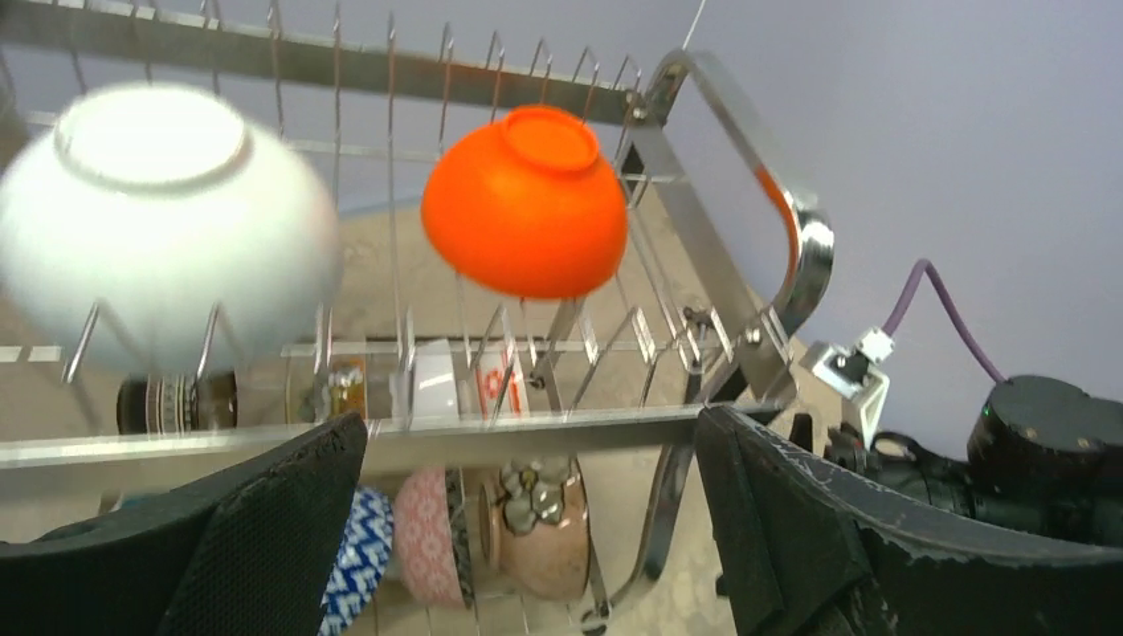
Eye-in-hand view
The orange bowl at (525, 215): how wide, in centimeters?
It measures about 9.5 cm.
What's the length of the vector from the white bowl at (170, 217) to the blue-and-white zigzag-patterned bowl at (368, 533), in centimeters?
I get 27.5 cm.
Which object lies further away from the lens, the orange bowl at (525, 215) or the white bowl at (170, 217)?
The orange bowl, it's more distant.
